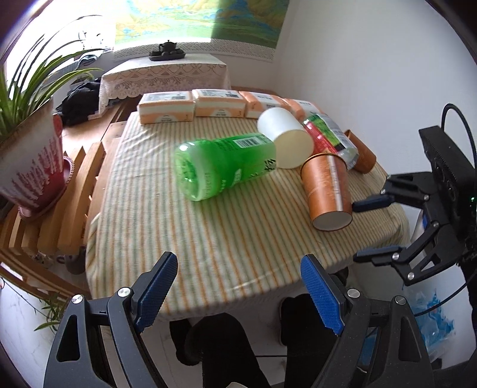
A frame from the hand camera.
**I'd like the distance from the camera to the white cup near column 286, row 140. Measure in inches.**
Close to 10 inches.

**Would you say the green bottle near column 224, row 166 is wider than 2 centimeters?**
Yep

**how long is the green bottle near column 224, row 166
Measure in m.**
Estimated 0.13 meters.

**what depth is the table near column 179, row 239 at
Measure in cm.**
Around 18 centimeters.

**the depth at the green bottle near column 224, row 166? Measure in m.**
It's about 0.18 meters away.

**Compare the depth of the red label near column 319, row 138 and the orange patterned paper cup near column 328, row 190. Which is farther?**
Looks like the red label.

